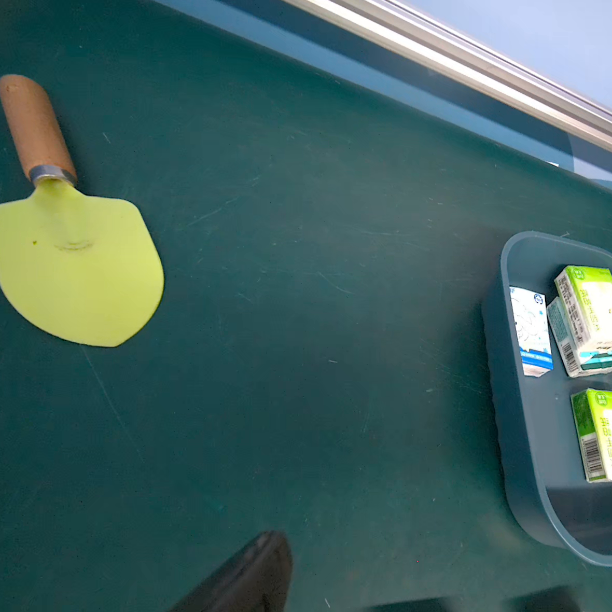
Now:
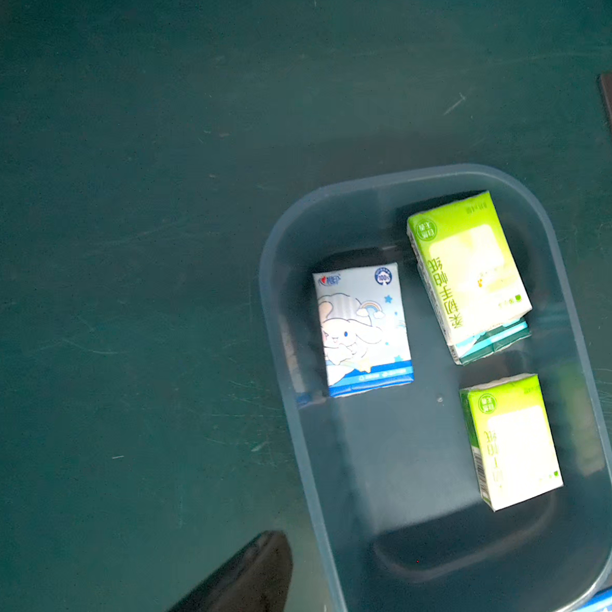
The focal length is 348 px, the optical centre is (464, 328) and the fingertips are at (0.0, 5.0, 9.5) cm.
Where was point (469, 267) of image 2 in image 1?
[603, 301]
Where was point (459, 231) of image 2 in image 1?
[597, 280]
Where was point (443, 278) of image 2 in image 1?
[588, 301]
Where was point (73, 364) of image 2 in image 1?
[320, 289]
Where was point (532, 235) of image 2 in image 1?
out of view
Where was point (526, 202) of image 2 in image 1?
out of view
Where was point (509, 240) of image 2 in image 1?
out of view
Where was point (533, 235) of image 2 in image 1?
out of view
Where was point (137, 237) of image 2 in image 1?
[379, 234]
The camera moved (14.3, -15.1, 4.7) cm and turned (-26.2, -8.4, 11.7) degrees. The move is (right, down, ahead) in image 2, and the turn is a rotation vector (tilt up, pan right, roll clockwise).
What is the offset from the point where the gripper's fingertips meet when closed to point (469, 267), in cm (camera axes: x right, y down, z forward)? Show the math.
In image 1: (603, 301)
Lens distortion: small
Corrected for the turn = (603, 301) rotated by (26.2, 8.4, -11.7) degrees = (671, 67)
Shift in x = 671 - 469 = 202 px
Pixels from centre = 671 - 464 = 207 px
Depth = (focal length * move right - pixels from centre * move ahead) / shift = (348 * 14.3 - 207 * 4.7) / 202 = (4976.4 - 972.9) / 202 = 4003.5 / 202 = 19.8 cm
Right of the camera: about 0.3 cm
Down from the camera: about -3.2 cm
Offset = (right, down, depth) - fingertips = (0.3, -3.2, 19.8) - (0.0, 5.0, 9.5) = (0.3, -8.2, 10.3) cm
Between the fingers? no
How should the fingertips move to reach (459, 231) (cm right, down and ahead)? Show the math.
In image 1: (597, 280)
Lens distortion: small
Corrected for the turn = (597, 280) rotated by (26.2, 8.4, -11.7) degrees = (663, 37)
Shift in x = 663 - 459 = 204 px
Pixels from centre = 663 - 464 = 199 px
Depth = (focal length * move right - pixels from centre * move ahead) / shift = (348 * 14.3 - 199 * 4.7) / 204 = (4976.4 - 935.3) / 204 = 4041.1 / 204 = 19.8 cm
Right of the camera: about -0.2 cm
Down from the camera: about -5.2 cm
Offset = (right, down, depth) - fingertips = (-0.2, -5.2, 19.8) - (0.0, 5.0, 9.5) = (-0.2, -10.2, 10.3) cm
Between the fingers? no
